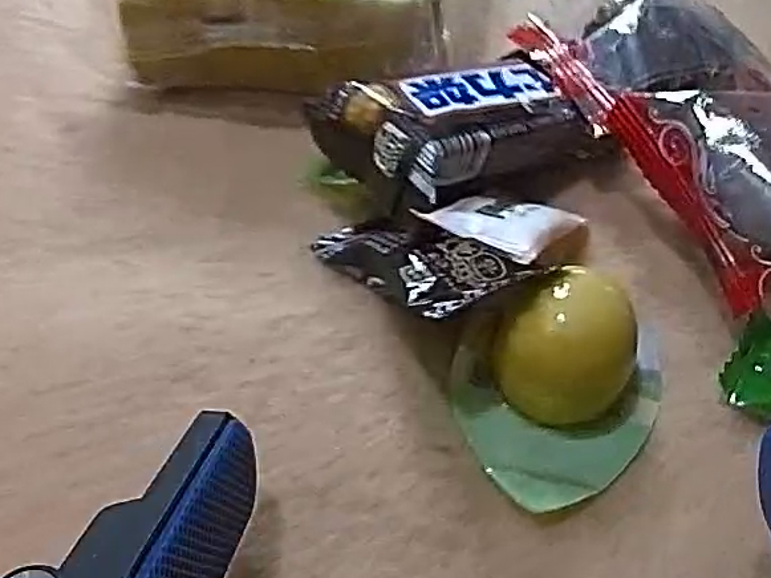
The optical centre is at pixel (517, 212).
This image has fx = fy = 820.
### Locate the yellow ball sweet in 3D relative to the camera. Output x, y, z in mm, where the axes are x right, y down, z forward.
(10, 26, 141)

